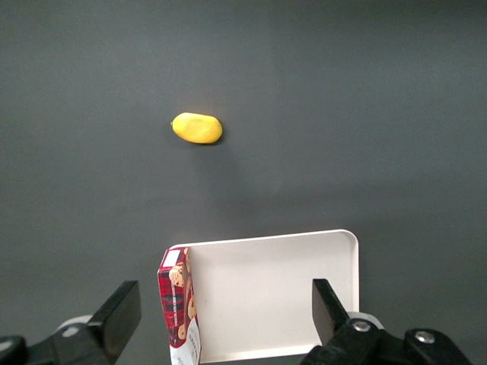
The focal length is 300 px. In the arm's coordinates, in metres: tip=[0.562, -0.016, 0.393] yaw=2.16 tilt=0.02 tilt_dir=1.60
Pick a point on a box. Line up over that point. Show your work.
Box: at (177, 304)
Spot straight below the gripper: (234, 177)
Offset right in the image: about -0.098 m
Offset up in the image: about -0.202 m
Image right, in the arm's axes = (cos(yaw), sin(yaw)) = (cos(2.16), sin(2.16)) = (-0.556, 0.831)
Image up, in the arm's axes = (-sin(yaw), cos(yaw)) = (-0.831, -0.556)
Move = offset right * image right + offset up * image up = -0.098 * (-0.556, 0.831) + (-0.202) * (-0.831, -0.556) = (0.222, 0.031) m
Target = tip + move = (0.562, -0.016) + (0.222, 0.031) = (0.784, 0.015) m
Length of the move = sqrt(0.222^2 + 0.031^2) = 0.224 m
Lined up already (within 0.02 m)? 0.224 >= 0.02, so no
